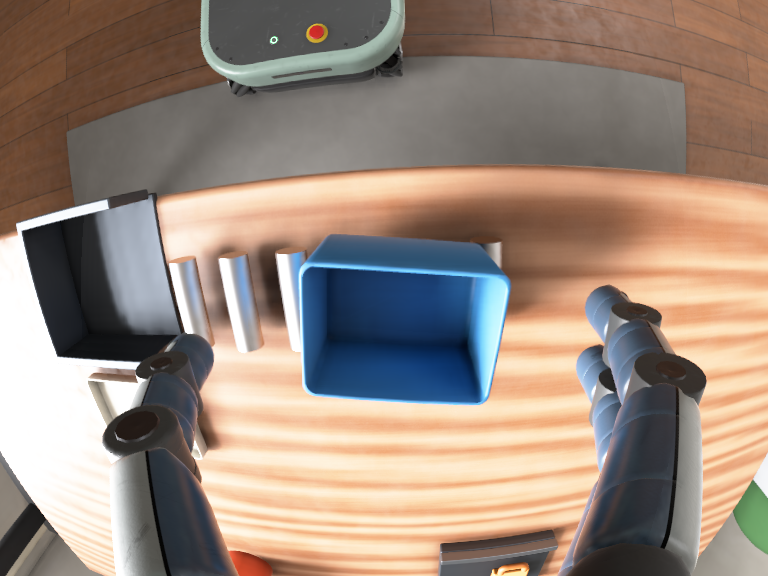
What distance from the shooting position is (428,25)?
3.009 ft

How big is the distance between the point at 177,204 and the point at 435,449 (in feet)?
1.20

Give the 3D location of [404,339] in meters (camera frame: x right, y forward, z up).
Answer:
(0.017, 0.309, -0.041)

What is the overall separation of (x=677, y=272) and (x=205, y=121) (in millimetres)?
1194

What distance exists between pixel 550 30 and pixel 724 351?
101.0cm

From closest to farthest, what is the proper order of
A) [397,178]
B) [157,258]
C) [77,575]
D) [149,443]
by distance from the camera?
1. [149,443]
2. [397,178]
3. [157,258]
4. [77,575]

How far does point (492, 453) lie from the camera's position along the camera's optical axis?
0.40m

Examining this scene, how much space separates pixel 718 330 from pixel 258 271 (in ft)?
1.71

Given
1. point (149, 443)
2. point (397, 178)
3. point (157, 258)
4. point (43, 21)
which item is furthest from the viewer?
point (43, 21)

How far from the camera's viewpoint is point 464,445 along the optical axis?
39.6 centimetres

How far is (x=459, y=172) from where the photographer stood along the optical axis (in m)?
0.30

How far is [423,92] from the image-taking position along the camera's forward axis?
971 millimetres

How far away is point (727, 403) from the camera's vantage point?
378 mm

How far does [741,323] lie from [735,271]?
0.08 meters

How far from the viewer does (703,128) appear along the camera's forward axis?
947 mm

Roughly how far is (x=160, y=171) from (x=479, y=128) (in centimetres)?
99.2

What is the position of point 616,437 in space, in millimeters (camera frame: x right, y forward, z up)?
(41, 56, -27)

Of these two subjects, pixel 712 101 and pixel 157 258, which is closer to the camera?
pixel 157 258

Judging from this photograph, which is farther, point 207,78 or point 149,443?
point 207,78

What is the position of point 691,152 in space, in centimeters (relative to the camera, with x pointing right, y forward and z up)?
(106.6, 98.2, 47.0)

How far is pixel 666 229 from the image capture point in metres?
0.31

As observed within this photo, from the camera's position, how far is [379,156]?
40.84 inches
